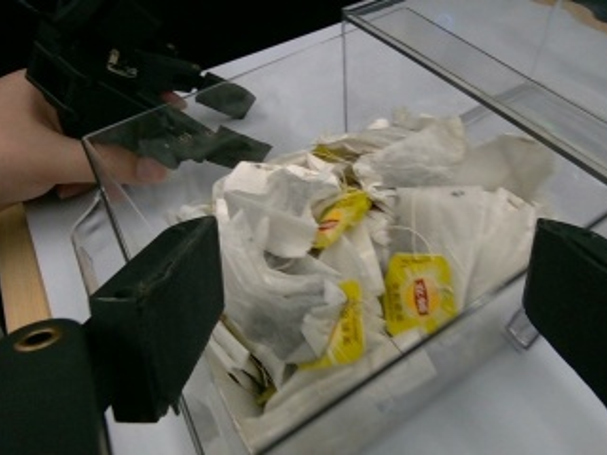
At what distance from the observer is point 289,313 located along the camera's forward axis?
14.0 cm

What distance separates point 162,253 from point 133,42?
0.633 feet

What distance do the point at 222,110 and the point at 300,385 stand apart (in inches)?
5.20

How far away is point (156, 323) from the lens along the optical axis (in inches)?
2.70

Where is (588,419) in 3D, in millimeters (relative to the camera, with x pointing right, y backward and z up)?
(128, -173, -86)

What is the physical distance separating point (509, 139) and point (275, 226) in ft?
0.315

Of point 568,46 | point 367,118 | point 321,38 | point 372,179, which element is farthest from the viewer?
point 321,38

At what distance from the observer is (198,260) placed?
85 millimetres

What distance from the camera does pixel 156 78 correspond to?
0.282m

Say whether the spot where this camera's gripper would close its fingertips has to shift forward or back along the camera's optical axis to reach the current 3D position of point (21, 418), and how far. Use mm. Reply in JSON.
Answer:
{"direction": "back", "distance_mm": 61}

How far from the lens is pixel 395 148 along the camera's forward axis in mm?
199

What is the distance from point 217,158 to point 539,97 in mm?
151

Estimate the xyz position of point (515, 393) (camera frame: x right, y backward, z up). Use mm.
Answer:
(99, -184, -78)

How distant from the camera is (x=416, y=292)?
0.536ft

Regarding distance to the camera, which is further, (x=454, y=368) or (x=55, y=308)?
(x=55, y=308)

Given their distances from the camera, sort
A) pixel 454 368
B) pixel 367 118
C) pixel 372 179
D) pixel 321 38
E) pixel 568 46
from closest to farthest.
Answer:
pixel 454 368
pixel 372 179
pixel 367 118
pixel 568 46
pixel 321 38

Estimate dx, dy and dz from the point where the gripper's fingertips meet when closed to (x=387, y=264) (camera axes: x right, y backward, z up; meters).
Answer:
(0.019, -0.069, -0.010)

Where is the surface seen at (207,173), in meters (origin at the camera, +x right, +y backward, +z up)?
(-0.049, -0.219, 0.028)

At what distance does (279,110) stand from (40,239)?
17.7 cm

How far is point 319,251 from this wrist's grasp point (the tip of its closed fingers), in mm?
57

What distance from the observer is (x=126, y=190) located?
0.641ft

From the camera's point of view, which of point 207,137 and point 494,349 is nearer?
point 494,349

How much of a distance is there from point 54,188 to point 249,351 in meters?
0.226

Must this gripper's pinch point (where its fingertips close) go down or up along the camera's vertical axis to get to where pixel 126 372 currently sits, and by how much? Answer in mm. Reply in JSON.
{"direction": "down", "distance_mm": 16}

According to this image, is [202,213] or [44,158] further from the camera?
[44,158]

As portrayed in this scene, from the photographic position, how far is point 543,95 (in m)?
0.151

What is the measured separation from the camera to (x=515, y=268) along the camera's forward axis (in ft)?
0.468
